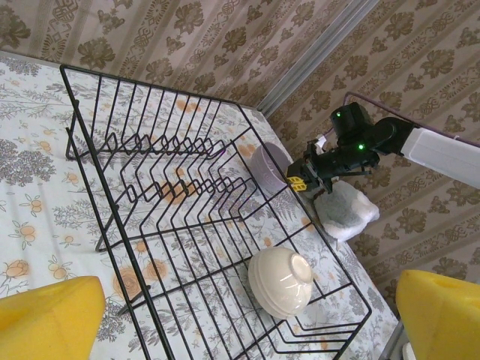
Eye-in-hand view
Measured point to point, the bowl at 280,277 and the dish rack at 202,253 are 12.7 centimeters apart.
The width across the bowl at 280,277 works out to 9.9 centimeters.
